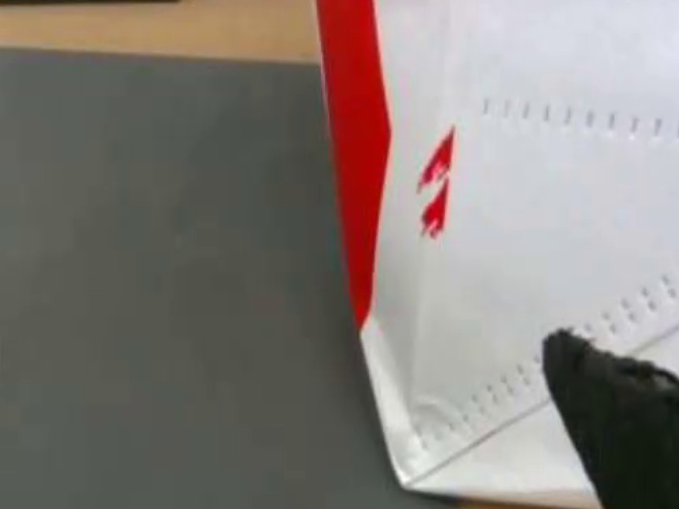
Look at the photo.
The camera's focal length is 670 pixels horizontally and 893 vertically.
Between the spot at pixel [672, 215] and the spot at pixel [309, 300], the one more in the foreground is the spot at pixel [672, 215].
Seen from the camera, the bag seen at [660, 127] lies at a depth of 0.183 m.
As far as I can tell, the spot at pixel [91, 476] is 0.227 m from the camera.
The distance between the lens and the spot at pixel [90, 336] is 0.284 m.
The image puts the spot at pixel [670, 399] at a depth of 0.103 m.
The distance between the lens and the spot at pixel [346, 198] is 0.241 m.
